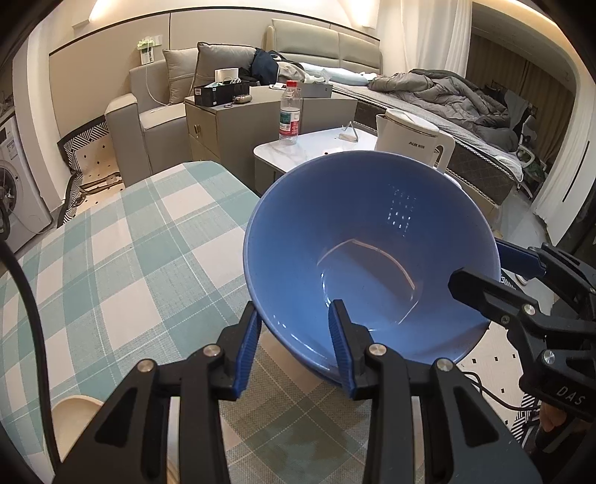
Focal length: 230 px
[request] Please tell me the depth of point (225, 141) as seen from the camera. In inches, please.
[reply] About 27.1 in from the camera.
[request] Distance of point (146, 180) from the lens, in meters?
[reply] Close to 0.383 m.
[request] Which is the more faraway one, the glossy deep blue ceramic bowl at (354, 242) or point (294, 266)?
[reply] Probably the glossy deep blue ceramic bowl at (354, 242).
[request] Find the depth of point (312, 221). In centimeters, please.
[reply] About 18.4 cm.
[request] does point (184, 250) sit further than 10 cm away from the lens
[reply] Yes.
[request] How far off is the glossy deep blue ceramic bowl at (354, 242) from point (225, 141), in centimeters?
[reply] Estimated: 66.7 cm.
